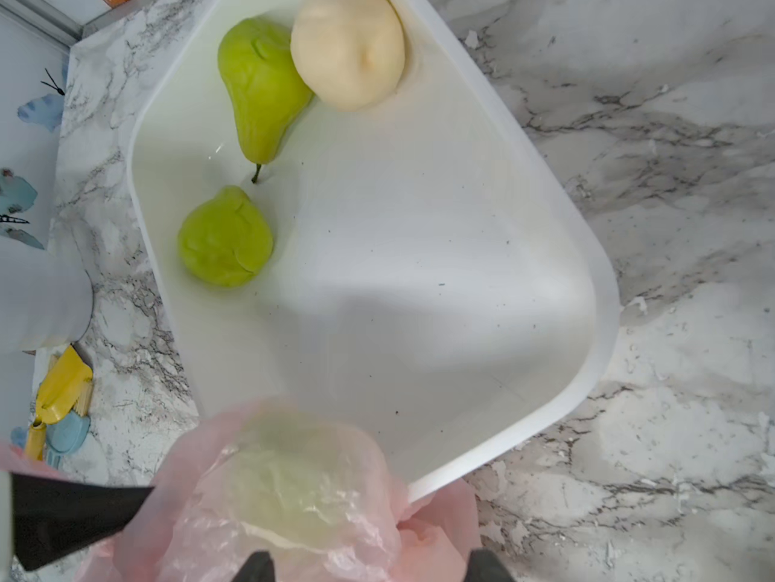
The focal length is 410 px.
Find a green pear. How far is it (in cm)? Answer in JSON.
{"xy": [225, 234], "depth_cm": 30.2}
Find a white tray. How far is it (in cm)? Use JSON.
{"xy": [426, 314], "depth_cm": 27.4}
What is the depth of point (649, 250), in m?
0.213
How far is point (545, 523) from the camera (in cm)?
23.4
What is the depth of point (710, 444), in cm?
19.8
